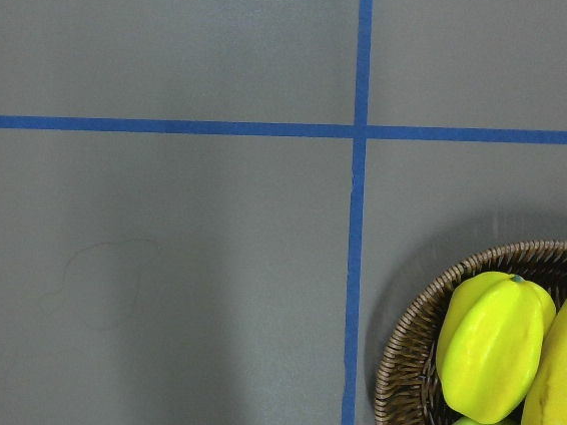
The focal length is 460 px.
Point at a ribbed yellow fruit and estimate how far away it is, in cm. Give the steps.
Position in the image: (494, 349)
Opposite edges: (466, 416), (514, 274)
Apparent size = sqrt((514 - 466)^2 + (416 - 274)^2) = 150 px
Real size: about 9.7 cm
Depth = focal length * real size / apparent size = 460 * 9.7 / 150 = 29.7 cm
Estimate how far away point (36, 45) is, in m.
0.36
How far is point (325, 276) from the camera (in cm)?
36.2
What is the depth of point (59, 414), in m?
0.37
